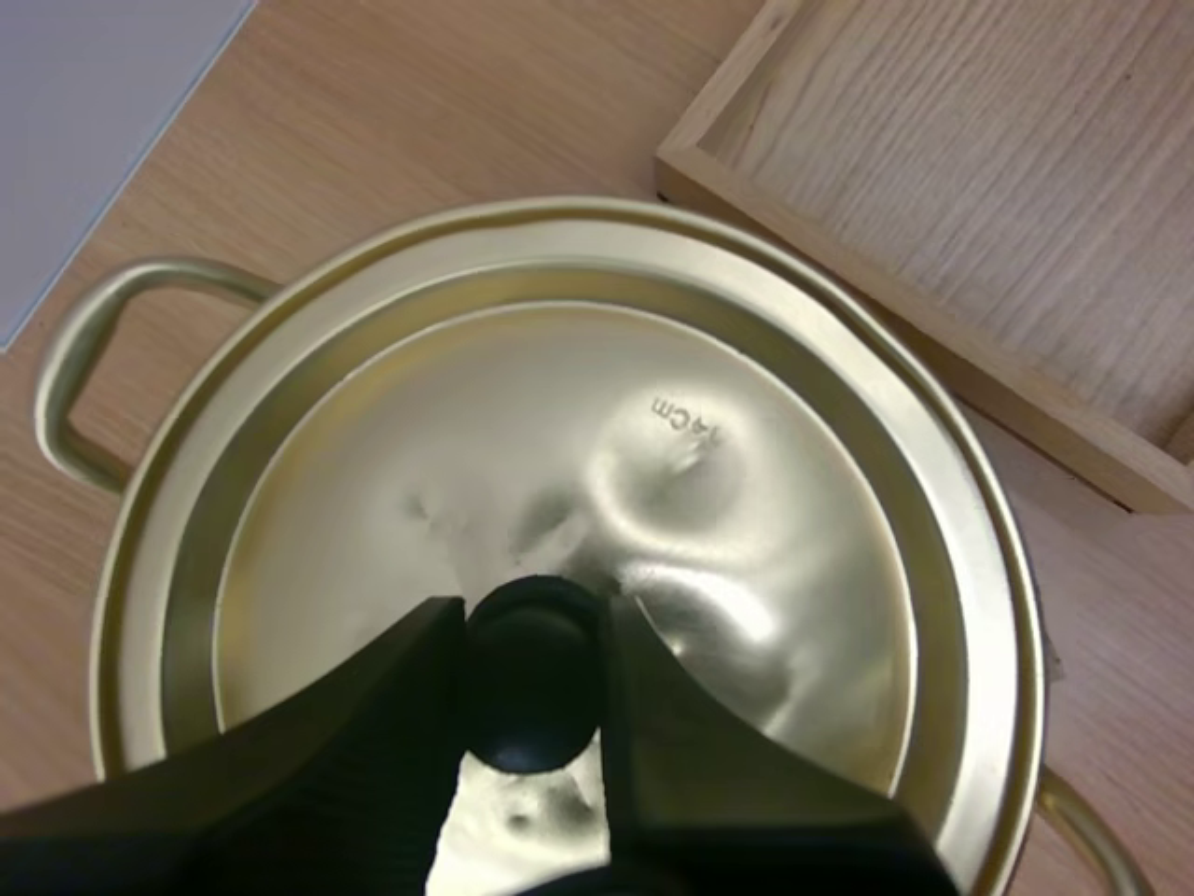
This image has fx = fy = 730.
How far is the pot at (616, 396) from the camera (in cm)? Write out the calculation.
Physical size ≈ 18.0 cm
Edge pixels: (41, 445), (1030, 577)
Size in pixels = √((1030 - 41)² + (577 - 445)²) = 998 px
Depth = focal length · physical size / size in pixels = 730 · 18.0 / 998 = 13.2 cm
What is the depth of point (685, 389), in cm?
13.8
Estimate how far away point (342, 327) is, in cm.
14.0
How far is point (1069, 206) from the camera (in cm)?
19.2
